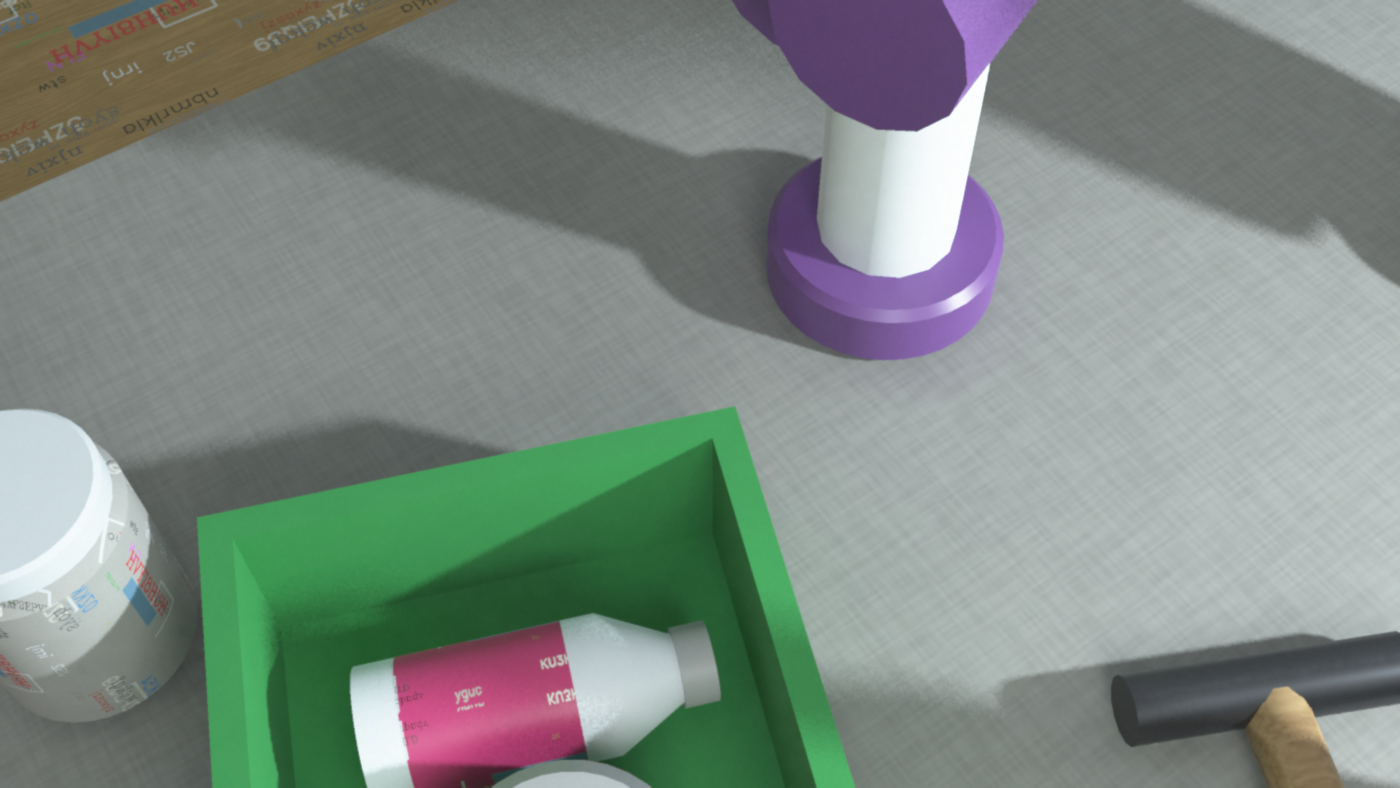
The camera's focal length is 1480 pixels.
Give the depth of the bottle seen at (524, 700) relative to the camera. Answer in inches. Digits only.
=> 20.2
Give the depth of the surface at (67, 682) relative to the camera. Answer in inches. Digits only.
=> 21.0
Give the depth of the surface at (587, 433) relative to the camera. Answer in inches. Digits only.
=> 25.2
Give the depth of the surface at (505, 694) relative to the camera. Answer in inches. Digits only.
=> 20.2
Give the depth of the surface at (271, 389) relative to the camera. Answer in inches. Digits only.
=> 25.8
Give the depth of the surface at (1103, 698) relative to the camera. Answer in inches. Digits only.
=> 22.4
Can you measure the bottle seen at (524, 700) to the surface at (271, 389)? Answer in inches. Digits only.
=> 8.7
Along the viewing direction, how far away is the surface at (702, 308)? Answer in inches. Digits only.
=> 26.8
